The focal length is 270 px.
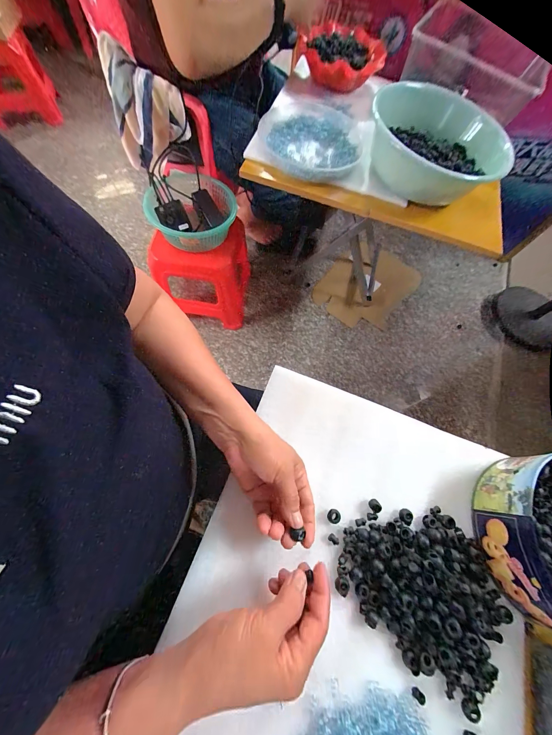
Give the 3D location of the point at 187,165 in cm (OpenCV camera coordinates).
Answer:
(-27.1, -61.9, 82.1)

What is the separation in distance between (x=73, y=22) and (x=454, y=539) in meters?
2.92

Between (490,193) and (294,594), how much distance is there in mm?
817

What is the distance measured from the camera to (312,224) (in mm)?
1014

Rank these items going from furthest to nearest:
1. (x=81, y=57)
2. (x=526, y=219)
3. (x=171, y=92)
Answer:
(x=81, y=57) > (x=526, y=219) > (x=171, y=92)

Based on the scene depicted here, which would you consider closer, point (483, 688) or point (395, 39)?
point (483, 688)

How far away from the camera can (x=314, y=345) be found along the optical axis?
101.0 centimetres

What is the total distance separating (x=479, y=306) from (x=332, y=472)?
1233 mm

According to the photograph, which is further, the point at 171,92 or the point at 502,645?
the point at 171,92

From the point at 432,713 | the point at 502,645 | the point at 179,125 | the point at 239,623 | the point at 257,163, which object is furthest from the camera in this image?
the point at 179,125

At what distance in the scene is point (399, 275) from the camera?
1364 millimetres

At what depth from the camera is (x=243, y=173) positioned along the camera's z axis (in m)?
0.61

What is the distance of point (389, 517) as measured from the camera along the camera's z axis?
0.33m

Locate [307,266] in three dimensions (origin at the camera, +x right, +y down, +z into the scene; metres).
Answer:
(0.133, -0.424, 1.126)

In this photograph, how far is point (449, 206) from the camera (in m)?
0.63

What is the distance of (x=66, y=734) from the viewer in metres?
0.18

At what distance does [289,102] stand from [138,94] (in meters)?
0.39

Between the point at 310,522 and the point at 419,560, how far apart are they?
0.13m

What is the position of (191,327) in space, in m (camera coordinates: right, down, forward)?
(-0.108, -0.051, 0.342)

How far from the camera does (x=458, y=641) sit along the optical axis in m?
0.27

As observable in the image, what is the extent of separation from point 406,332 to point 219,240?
75.0 cm

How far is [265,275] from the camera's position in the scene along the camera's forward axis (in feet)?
3.80
